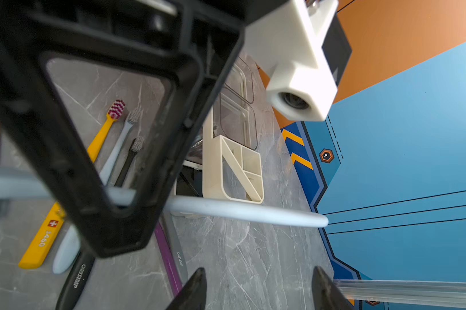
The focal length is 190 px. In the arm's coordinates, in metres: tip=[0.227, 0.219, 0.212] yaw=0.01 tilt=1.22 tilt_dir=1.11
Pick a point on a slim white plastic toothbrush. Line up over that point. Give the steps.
Slim white plastic toothbrush: pixel (70, 246)
Where the gripper would land: (111, 280)
Gap right in the picture ~ -0.046 m
Gap up in the picture ~ 0.025 m
Picture right, in the arm's axes = (cos(yaw), sin(yaw)) = (cos(0.01), sin(0.01)) = (1.000, 0.010)
Picture up, in the arm's axes = (-sin(yaw), cos(yaw)) = (-0.010, 1.000)
Move = gap right * picture right + gap up * picture up = -0.046 * (1.000, 0.010) + 0.025 * (-0.010, 1.000) = (-0.046, 0.025) m
New position = tip + move = (0.227, 0.219) + (-0.046, 0.025) = (0.181, 0.244) m
Length of the move = sqrt((-0.046)**2 + 0.025**2) = 0.052 m
Lined up before the move (within 0.02 m)? 0.052 >= 0.02, so no
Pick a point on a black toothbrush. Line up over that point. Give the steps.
Black toothbrush: pixel (79, 273)
Where the gripper would land: (111, 280)
Gap right in the picture ~ -0.030 m
Gap up in the picture ~ 0.004 m
Picture right, in the arm's axes = (cos(yaw), sin(yaw)) = (cos(0.01), sin(0.01)) = (1.000, 0.010)
Picture up, in the arm's axes = (-sin(yaw), cos(yaw)) = (-0.010, 1.000)
Move = gap right * picture right + gap up * picture up = -0.030 * (1.000, 0.010) + 0.004 * (-0.010, 1.000) = (-0.030, 0.004) m
New position = tip + move = (0.227, 0.219) + (-0.030, 0.004) = (0.197, 0.223) m
Length of the move = sqrt((-0.030)**2 + 0.004**2) = 0.030 m
Lined up before the move (within 0.02 m)? 0.030 >= 0.02, so no
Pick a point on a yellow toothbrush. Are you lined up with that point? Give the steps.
Yellow toothbrush: pixel (31, 261)
Where the gripper would land: (111, 280)
Gap right in the picture ~ -0.065 m
Gap up in the picture ~ 0.012 m
Picture right, in the arm's axes = (cos(yaw), sin(yaw)) = (cos(0.01), sin(0.01)) = (1.000, 0.010)
Picture up, in the arm's axes = (-sin(yaw), cos(yaw)) = (-0.010, 1.000)
Move = gap right * picture right + gap up * picture up = -0.065 * (1.000, 0.010) + 0.012 * (-0.010, 1.000) = (-0.065, 0.011) m
New position = tip + move = (0.227, 0.219) + (-0.065, 0.011) = (0.162, 0.230) m
Length of the move = sqrt((-0.065)**2 + 0.011**2) = 0.066 m
Lined up (within 0.02 m)? 0.066 >= 0.02, so no
